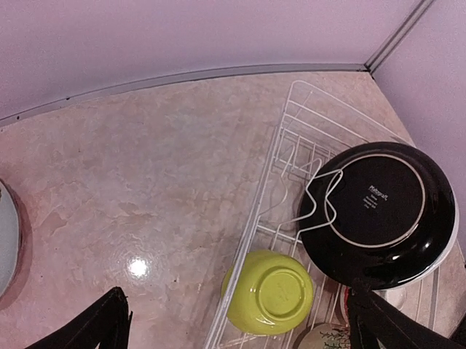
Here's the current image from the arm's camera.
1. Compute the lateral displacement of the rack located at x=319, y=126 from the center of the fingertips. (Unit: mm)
166mm right.
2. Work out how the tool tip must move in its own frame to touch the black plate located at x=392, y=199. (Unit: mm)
194mm right, 61mm down, 170mm forward.
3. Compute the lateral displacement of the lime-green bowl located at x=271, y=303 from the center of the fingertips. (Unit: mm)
39mm right.
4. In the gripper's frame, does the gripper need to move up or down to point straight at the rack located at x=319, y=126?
Down.
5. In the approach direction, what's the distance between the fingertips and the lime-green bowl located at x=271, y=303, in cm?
10.0cm.
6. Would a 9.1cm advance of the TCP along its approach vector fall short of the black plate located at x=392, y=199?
Yes.
